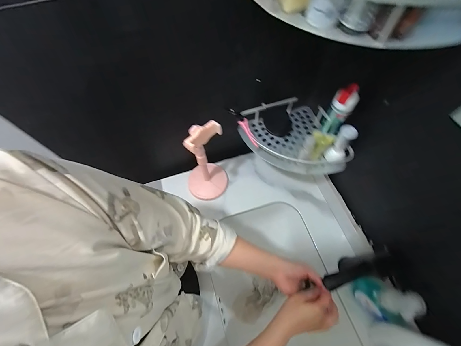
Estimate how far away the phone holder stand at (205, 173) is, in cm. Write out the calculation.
Edge pixels: (200, 125), (209, 200)
True size ≈ 19.4 cm
Size in pixels = √((209 - 200)² + (200 - 125)²) = 76 px
Focal length ≈ 210 px
Depth = focal length · true size / size in pixels = 210 · 19.4 / 76 = 53.6 cm
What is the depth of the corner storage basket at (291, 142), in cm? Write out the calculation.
Edge pixels: (240, 113), (354, 155)
True size ≈ 30.4 cm
Size in pixels = √((354 - 240)² + (155 - 113)²) = 121 px
Depth = focal length · true size / size in pixels = 210 · 30.4 / 121 = 52.8 cm
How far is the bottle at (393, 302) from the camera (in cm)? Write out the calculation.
Edge pixels: (351, 286), (425, 314)
True size ≈ 16.0 cm
Size in pixels = √((425 - 351)² + (314 - 286)²) = 79 px
Depth = focal length · true size / size in pixels = 210 · 16.0 / 79 = 42.5 cm
